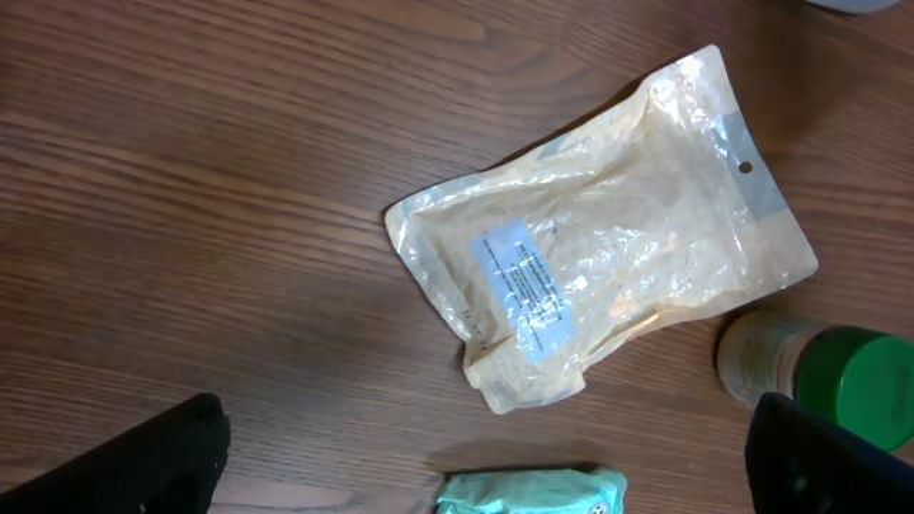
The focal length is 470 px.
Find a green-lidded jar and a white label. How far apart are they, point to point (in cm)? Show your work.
Green-lidded jar: at (837, 386), depth ≈ 24.3 cm
White label: at (524, 290), depth ≈ 25.5 cm
Difference across the image ≈ 17.2 cm
Depth difference = 25.5 - 24.3 = 1.2 cm
Distance = √(difference across the image² + depth difference²) = √(17.2² + 1.2²) = 17.2 cm
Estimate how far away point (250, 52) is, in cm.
24.5
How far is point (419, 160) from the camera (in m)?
0.268
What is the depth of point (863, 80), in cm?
33.6
